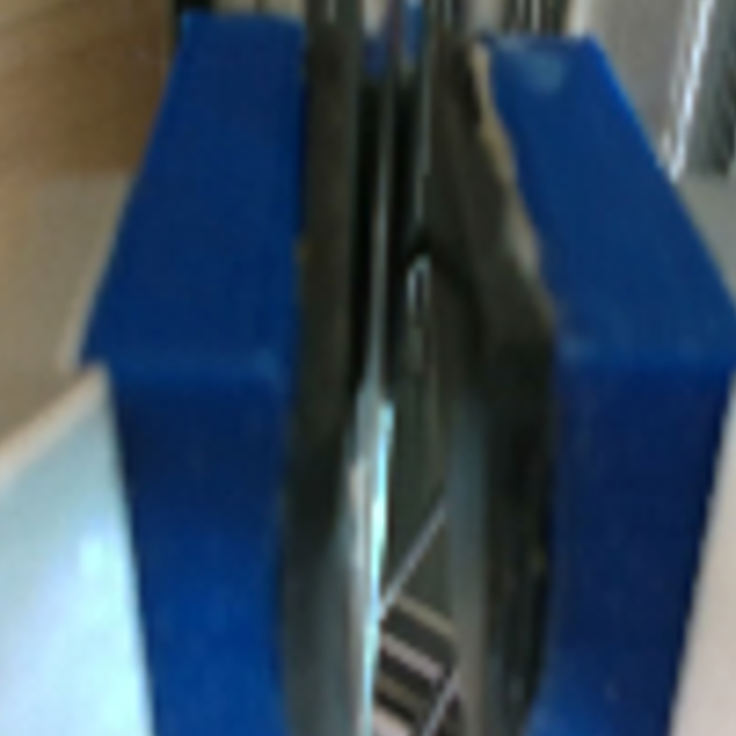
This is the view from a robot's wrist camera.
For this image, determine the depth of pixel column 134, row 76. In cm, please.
18.1 centimetres.
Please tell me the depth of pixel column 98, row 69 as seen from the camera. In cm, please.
17.1 centimetres.
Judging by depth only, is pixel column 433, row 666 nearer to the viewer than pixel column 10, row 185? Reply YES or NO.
NO.
